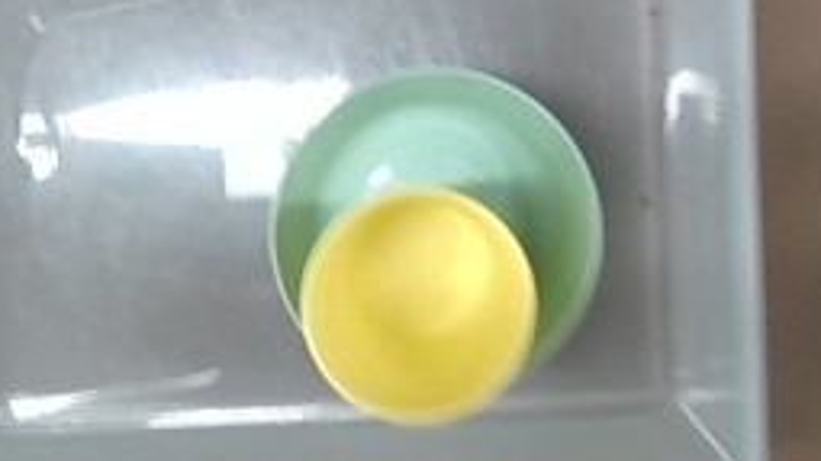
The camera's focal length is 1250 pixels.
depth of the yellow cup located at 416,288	42.5 cm
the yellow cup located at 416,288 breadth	7.7 cm
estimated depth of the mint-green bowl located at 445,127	49.6 cm
